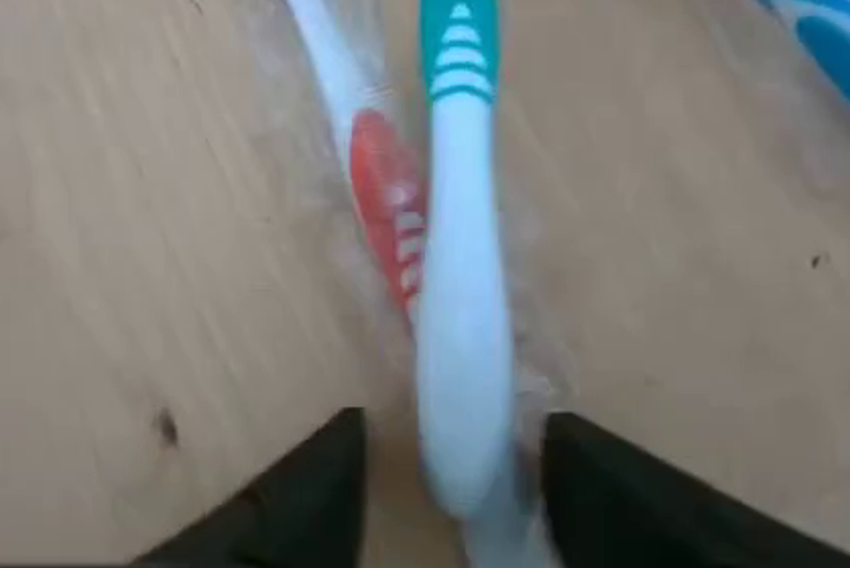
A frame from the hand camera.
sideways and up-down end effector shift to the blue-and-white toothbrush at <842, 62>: 69 millimeters to the right and 58 millimeters up.
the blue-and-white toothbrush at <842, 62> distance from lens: 114 millimeters.
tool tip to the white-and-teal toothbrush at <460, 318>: 24 millimeters.
